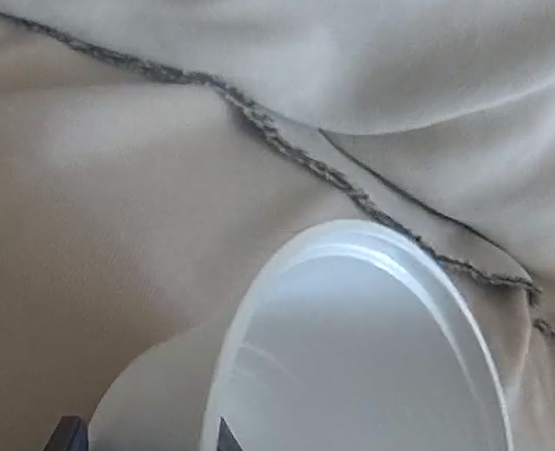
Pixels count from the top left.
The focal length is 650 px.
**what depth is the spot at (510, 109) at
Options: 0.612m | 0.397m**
0.397m

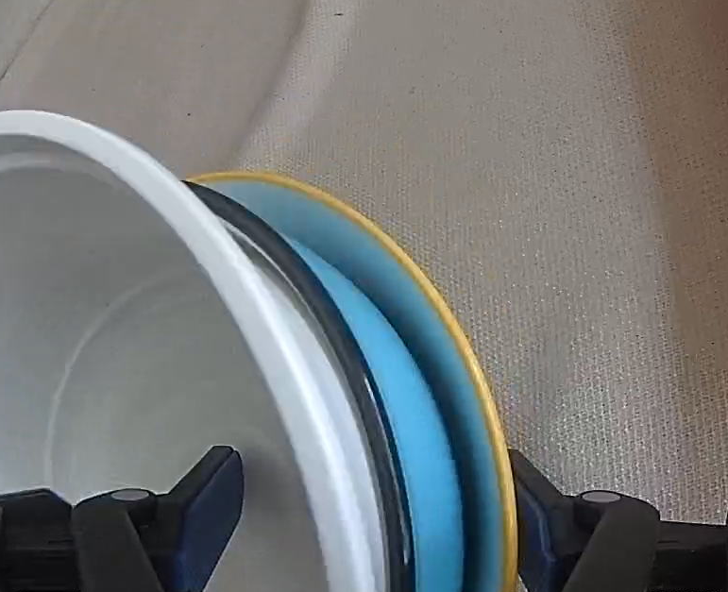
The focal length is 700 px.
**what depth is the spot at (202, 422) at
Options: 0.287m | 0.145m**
0.145m

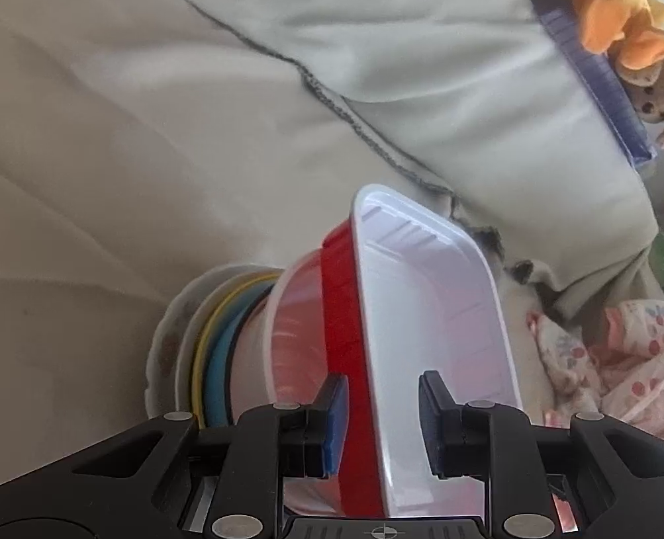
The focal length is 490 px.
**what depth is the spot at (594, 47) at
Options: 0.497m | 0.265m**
0.497m

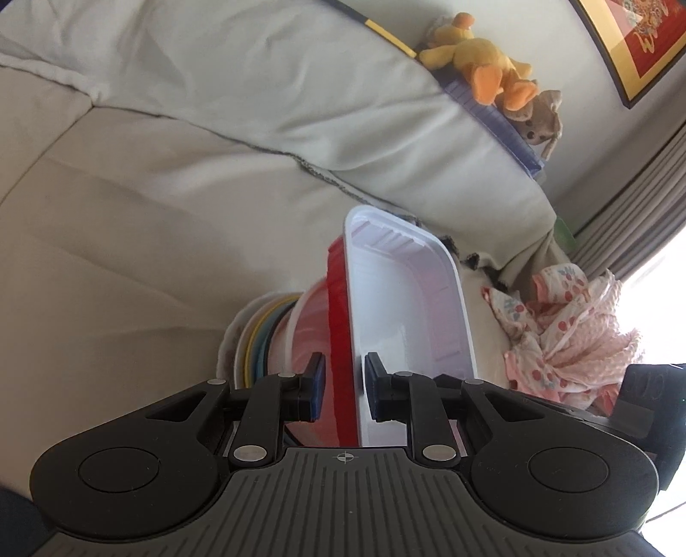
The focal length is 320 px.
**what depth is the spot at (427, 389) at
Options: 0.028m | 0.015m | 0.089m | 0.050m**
0.089m

